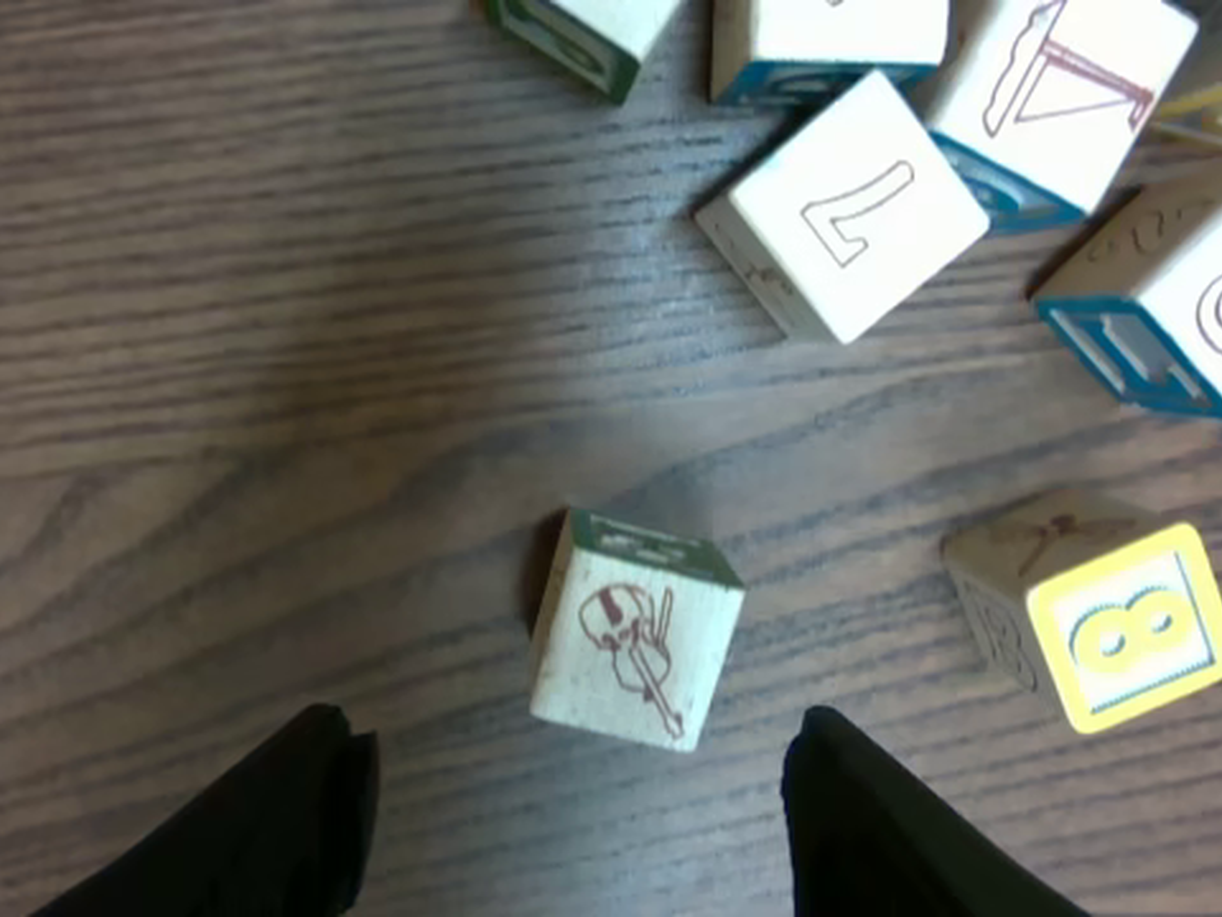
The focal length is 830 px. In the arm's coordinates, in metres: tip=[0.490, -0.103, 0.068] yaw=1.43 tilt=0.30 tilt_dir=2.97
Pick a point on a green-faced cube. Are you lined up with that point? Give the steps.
Green-faced cube: at (642, 594)
Going straight down, the gripper lands at: (544, 623)
Offset right in the image ~ 0.015 m
Offset up in the image ~ 0.005 m
Image right, in the arm's axes = (cos(yaw), sin(yaw)) = (cos(1.43), sin(1.43)) = (0.140, 0.990)
Image up, in the arm's axes = (-sin(yaw), cos(yaw)) = (-0.990, 0.140)
Move = offset right * image right + offset up * image up = 0.015 * (0.140, 0.990) + 0.005 * (-0.990, 0.140) = (-0.003, 0.016) m
New position = tip + move = (0.490, -0.103) + (-0.003, 0.016) = (0.487, -0.087) m
Distance to move = sqrt((-0.003)**2 + 0.016**2) = 0.016 m
Lined up (within 0.02 m)? 0.016 < 0.02, so yes
